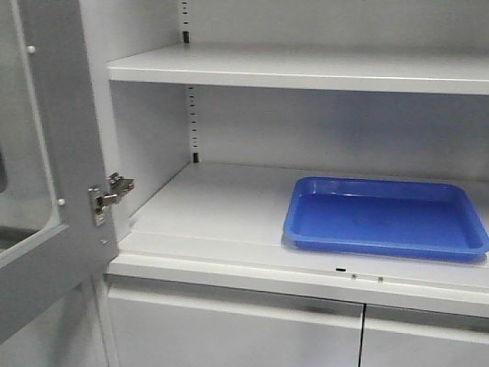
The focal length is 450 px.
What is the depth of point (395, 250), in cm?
73.1
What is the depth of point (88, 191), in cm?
65.2
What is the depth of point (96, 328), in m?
0.84
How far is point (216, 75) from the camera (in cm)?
67.4
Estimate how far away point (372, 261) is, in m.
0.71
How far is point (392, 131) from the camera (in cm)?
101.4
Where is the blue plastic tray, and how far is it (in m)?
(442, 217), 0.841 m
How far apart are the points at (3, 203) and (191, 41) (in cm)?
52.3
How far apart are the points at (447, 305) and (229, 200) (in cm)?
46.5
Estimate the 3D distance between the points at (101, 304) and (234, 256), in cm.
27.3
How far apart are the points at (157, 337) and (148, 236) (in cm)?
18.4
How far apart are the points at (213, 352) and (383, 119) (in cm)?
61.2
